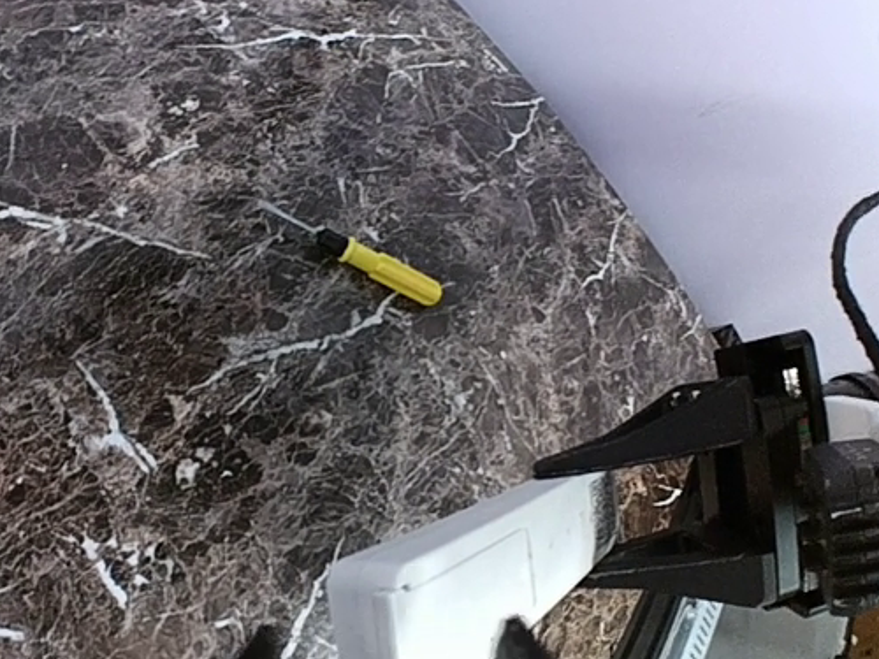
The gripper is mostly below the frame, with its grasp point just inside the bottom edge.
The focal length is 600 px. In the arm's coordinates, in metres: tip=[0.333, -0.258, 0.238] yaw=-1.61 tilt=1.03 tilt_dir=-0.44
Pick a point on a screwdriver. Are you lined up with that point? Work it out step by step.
Screwdriver: at (385, 269)
Going straight down, the gripper lands at: (144, 621)
Offset right in the image ≈ 0.131 m
Offset up in the image ≈ 0.236 m
Image right, in the arm's axes = (cos(yaw), sin(yaw)) = (cos(-1.61), sin(-1.61)) = (-0.039, -0.999)
Image up, in the arm's axes = (-sin(yaw), cos(yaw)) = (0.999, -0.039)
Move = offset right · image right + offset up · image up = 0.131 · (-0.039, -0.999) + 0.236 · (0.999, -0.039) = (0.231, -0.140) m
Goal = tip + move = (0.333, -0.258) + (0.231, -0.140) = (0.564, -0.398) m
Length of the move = √(0.231² + (-0.140)²) = 0.270 m
Lined up (within 0.02 m)? 0.270 ≥ 0.02, so no
